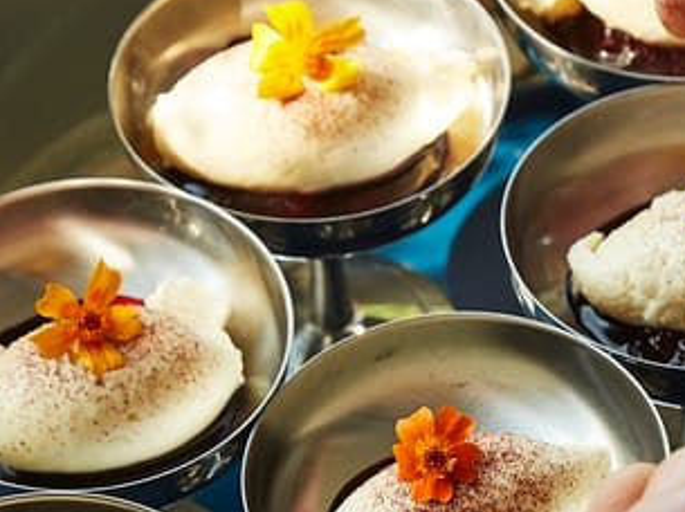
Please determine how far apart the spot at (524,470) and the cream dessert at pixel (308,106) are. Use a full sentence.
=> A string stretched from the spot at (524,470) to the cream dessert at pixel (308,106) would measure 11.2 cm.
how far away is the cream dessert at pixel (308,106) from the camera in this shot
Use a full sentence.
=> The z-distance from the camera to the cream dessert at pixel (308,106) is 74.9 cm.
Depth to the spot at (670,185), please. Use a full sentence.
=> From the viewpoint of this photo, the spot at (670,185) is 77.3 cm away.
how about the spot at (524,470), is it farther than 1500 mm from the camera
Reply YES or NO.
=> NO
